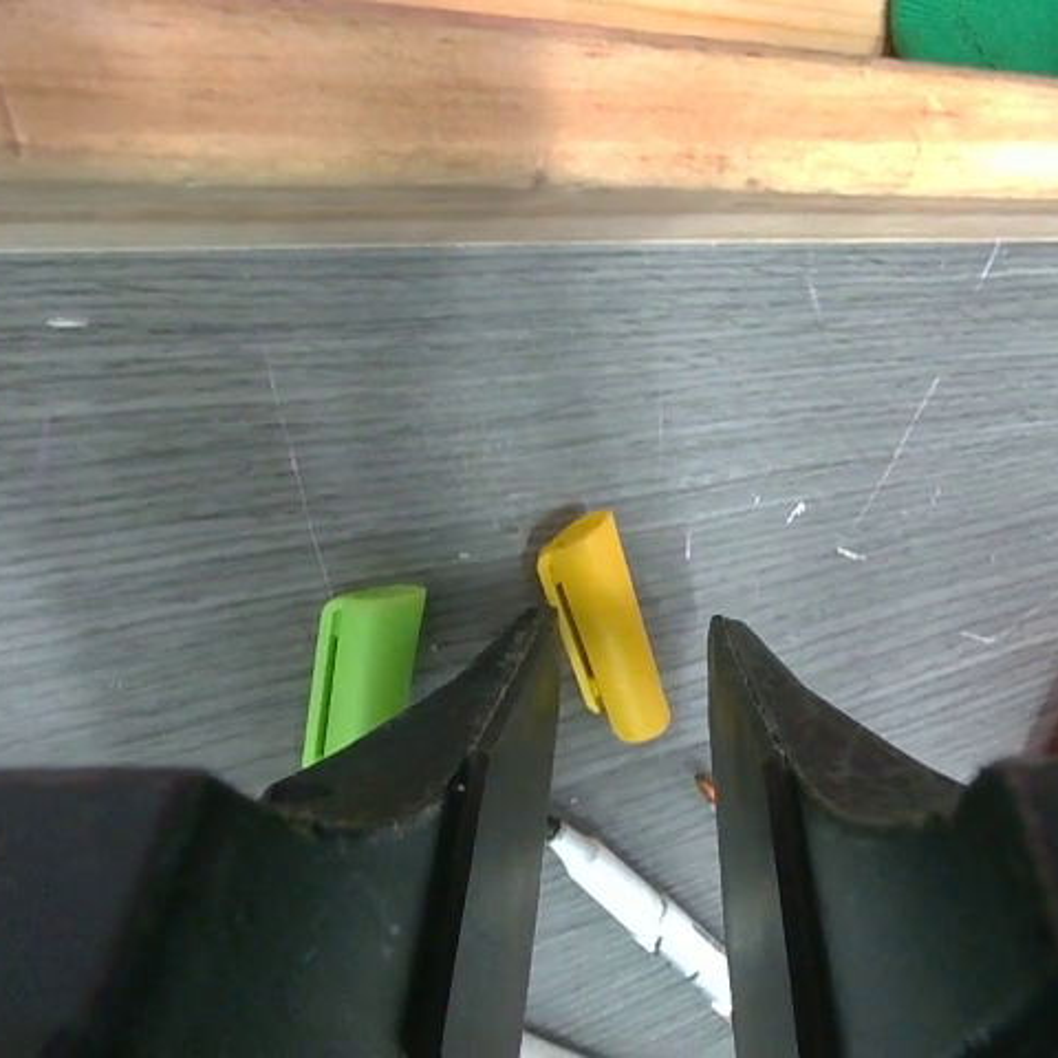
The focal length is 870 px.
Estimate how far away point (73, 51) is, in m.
0.07
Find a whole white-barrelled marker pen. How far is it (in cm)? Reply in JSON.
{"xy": [653, 920], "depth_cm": 16.8}
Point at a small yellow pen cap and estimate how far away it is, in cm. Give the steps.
Location: (585, 574)
Endpoints: (570, 525), (632, 741)
Size in pixels = √((632 − 570)² + (741 − 525)²) = 225 px
True size ≈ 4.1 cm
Distance from the camera = focal length × true size / size in pixels = 870 × 4.1 / 225 = 15.9 cm
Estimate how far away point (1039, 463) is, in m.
0.21
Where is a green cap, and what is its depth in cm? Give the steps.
Location: (369, 629)
Endpoints: (313, 669), (409, 682)
Size in pixels = √((409 − 313)² + (682 − 669)²) = 97 px
True size ≈ 1.5 cm
Distance from the camera = focal length × true size / size in pixels = 870 × 1.5 / 97 = 13.5 cm
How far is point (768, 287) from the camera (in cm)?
16.3
